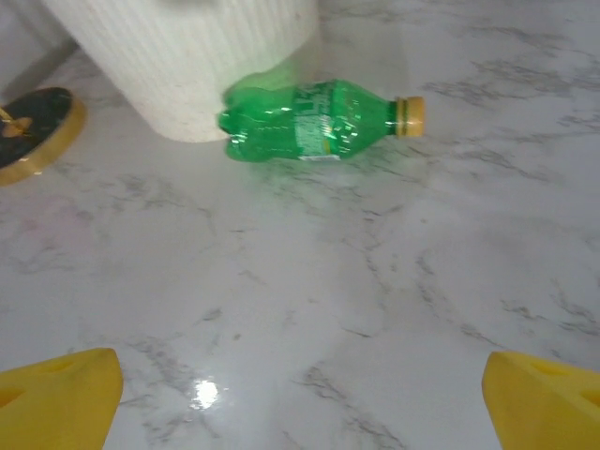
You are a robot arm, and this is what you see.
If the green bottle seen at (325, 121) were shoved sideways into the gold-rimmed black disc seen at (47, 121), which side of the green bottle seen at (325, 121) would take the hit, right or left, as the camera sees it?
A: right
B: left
B
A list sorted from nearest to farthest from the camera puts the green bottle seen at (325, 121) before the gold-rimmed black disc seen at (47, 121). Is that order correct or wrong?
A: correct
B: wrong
A
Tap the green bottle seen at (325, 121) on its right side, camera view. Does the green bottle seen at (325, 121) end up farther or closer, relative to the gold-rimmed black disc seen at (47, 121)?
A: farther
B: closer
B
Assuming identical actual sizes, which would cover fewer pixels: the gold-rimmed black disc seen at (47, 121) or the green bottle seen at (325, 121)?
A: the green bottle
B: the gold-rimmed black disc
B
